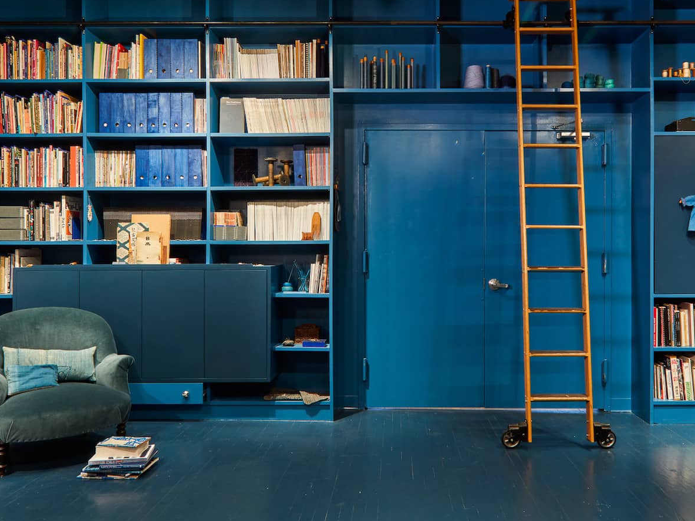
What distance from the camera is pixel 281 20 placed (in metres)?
4.48

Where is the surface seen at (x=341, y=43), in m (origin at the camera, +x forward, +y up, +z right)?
(4.89, 1.70, -0.04)

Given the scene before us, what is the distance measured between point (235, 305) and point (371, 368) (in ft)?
3.92

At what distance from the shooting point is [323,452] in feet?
12.6

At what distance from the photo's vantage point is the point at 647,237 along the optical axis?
4.41 meters

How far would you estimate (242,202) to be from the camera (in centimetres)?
495

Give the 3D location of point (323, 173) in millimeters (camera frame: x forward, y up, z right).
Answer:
(4661, 649, -170)

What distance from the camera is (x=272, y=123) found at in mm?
4648

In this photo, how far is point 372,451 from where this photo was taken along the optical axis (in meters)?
3.85

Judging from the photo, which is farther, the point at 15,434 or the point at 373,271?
the point at 373,271

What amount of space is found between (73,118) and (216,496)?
3.04m

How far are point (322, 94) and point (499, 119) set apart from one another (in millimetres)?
1382

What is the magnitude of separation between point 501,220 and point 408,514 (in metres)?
2.58

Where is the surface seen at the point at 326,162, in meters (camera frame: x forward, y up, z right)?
(4.67, 0.73, -0.15)

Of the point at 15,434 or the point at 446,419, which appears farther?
the point at 446,419

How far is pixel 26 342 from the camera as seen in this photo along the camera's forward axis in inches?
160

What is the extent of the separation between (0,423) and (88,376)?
2.15 ft

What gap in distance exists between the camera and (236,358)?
14.6ft

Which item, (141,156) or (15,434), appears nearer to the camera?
(15,434)

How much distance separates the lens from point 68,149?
16.0 ft

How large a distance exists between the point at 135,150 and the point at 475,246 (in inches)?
104
